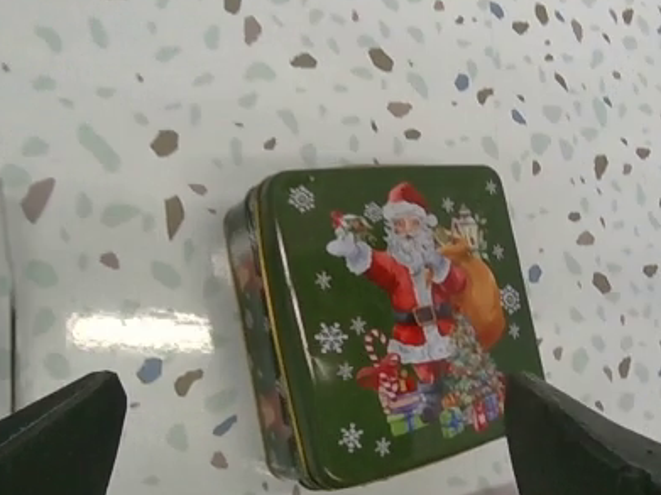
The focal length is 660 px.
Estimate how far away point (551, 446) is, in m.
0.12
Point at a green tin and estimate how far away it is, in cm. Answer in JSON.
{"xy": [379, 281], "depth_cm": 36.3}
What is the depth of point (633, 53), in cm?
60.4
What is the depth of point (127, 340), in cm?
36.5
